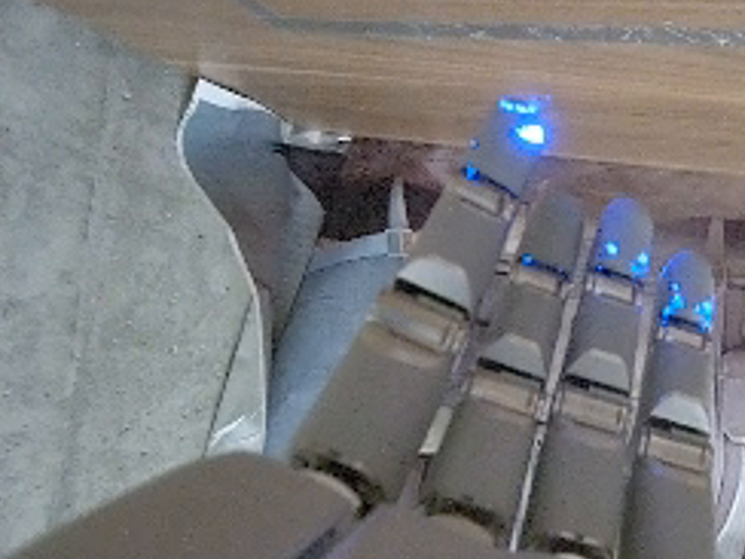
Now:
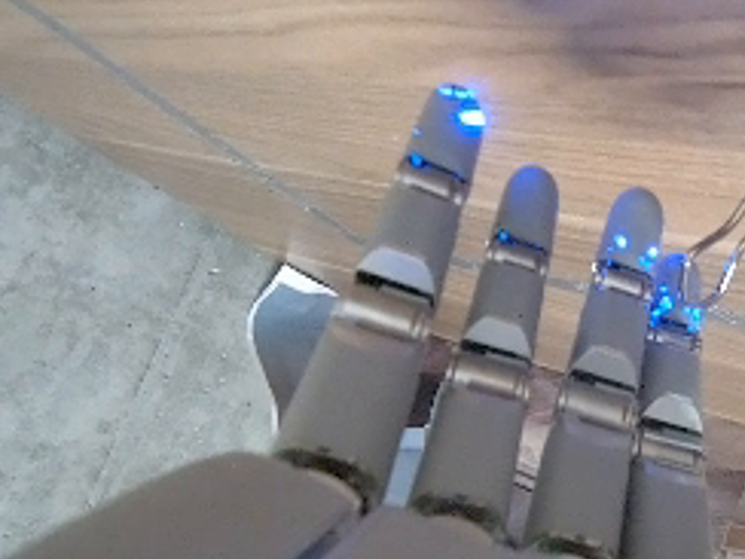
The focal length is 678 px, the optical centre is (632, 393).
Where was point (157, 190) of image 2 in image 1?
[39, 7]
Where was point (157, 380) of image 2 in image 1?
[103, 222]
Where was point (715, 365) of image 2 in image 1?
[675, 103]
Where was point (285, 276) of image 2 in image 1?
[203, 92]
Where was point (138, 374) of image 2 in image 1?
[83, 218]
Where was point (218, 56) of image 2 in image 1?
out of view
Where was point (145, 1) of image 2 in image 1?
out of view
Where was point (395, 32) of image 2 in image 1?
out of view
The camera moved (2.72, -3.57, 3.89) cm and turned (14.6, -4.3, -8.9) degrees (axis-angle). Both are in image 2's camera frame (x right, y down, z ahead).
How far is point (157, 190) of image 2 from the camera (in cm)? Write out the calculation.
Same point in image 1: (39, 7)
Lens distortion: small, but non-square pixels can throw off triangulation
Estimated depth ≈ 58.7 cm
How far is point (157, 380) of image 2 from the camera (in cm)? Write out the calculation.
Same point in image 1: (103, 222)
Lens distortion: small, but non-square pixels can throw off triangulation
Estimated depth ≈ 62.1 cm
